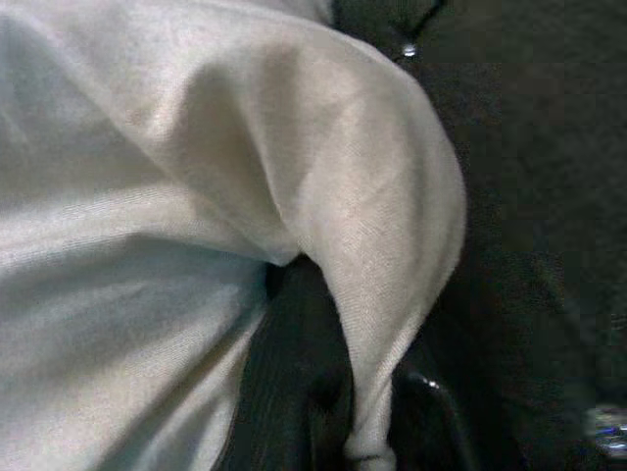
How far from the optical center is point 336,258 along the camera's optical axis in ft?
0.20

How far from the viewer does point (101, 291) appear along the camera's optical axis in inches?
2.82

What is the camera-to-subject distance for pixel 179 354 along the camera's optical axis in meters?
0.07

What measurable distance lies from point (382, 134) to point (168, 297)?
0.160 feet

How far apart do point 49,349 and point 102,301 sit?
0.01 metres

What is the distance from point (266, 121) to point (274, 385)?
41 mm

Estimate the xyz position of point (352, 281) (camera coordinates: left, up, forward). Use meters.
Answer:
(-0.006, -0.007, 0.061)

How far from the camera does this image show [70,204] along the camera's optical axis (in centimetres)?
7.2

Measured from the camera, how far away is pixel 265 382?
2.35 inches

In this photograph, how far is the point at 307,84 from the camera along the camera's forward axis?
6.3 centimetres

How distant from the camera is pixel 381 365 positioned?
0.06m

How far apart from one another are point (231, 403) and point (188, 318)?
0.058 ft

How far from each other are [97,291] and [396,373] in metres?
0.05

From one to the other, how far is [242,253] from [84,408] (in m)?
0.04

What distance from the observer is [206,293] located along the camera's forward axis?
7.7 centimetres

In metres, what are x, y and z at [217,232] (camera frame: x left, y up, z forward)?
(0.017, 0.000, 0.072)

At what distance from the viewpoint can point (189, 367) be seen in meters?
0.07

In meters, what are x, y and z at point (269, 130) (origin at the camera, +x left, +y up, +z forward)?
(0.007, 0.017, 0.064)
